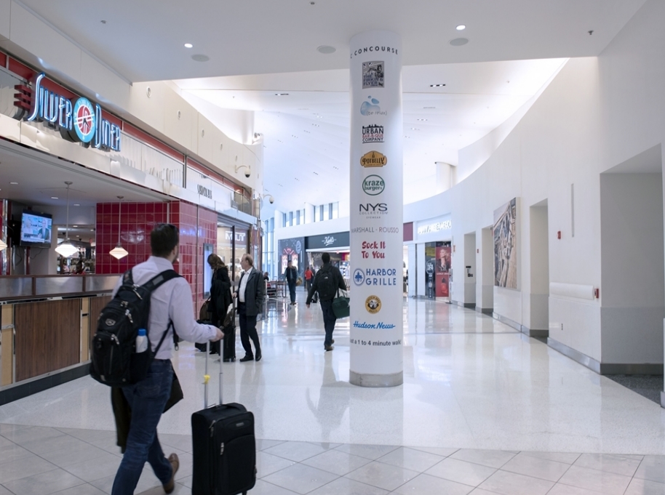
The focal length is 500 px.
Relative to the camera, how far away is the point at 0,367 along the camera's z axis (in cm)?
508

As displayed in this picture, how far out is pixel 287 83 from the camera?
1165cm

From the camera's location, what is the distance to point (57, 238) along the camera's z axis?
40.3 feet

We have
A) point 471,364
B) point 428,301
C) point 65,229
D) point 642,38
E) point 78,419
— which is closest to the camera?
point 78,419

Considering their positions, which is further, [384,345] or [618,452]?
[384,345]

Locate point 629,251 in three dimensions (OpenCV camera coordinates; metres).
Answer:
(3.94, 0.06, 6.65)

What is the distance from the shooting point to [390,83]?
20.0 ft

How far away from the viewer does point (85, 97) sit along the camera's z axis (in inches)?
283

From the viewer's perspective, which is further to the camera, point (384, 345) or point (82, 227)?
point (82, 227)

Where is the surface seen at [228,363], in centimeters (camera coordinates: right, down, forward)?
(-152, 169, 733)

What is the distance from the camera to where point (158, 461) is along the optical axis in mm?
2998

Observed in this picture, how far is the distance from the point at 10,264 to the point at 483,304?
1246cm

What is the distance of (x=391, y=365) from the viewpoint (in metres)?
5.93

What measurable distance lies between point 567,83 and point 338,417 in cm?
653

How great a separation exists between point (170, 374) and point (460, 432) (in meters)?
2.65

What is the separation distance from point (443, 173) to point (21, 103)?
1802 cm

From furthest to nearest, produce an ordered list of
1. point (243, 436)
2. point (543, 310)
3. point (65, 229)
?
point (65, 229), point (543, 310), point (243, 436)

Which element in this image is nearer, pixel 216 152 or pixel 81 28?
pixel 81 28

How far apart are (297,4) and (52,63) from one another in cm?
313

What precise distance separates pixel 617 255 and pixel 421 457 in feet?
14.9

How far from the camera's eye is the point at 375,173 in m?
6.04

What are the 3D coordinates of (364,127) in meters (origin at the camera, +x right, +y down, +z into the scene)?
(0.39, -1.46, 6.11)

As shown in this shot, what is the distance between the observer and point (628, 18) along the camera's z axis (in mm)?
5953
